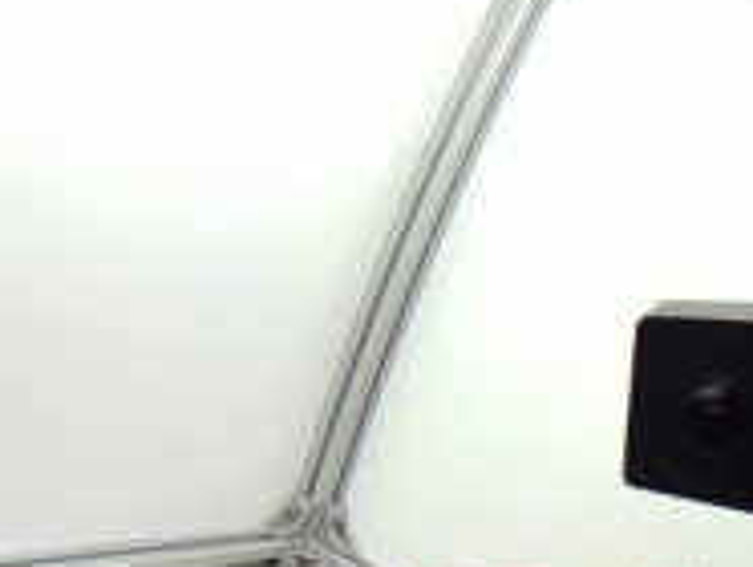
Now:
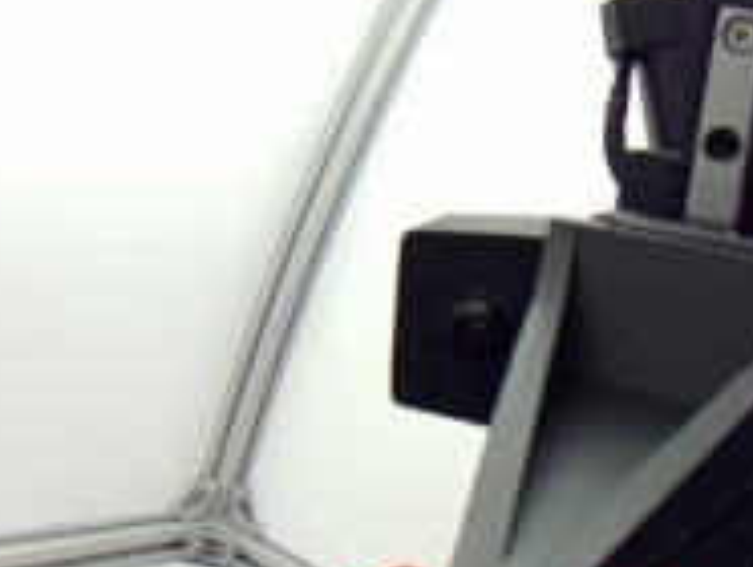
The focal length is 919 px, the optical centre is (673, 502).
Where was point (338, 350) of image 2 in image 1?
[442, 372]
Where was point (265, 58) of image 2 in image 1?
[365, 78]
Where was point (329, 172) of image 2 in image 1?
[430, 193]
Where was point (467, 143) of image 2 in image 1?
[569, 167]
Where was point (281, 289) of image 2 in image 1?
[380, 310]
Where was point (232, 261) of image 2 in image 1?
[331, 280]
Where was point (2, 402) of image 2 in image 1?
[96, 417]
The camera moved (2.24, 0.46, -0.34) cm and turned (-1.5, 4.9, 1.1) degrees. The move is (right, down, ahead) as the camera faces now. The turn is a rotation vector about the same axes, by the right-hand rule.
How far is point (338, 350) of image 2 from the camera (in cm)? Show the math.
Same point in image 1: (442, 372)
Lens distortion: too large to triangulate
Estimated depth ≈ 87.7 cm
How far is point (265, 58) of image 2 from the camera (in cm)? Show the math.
Same point in image 1: (365, 78)
Lens distortion: too large to triangulate
Estimated depth ≈ 70.8 cm
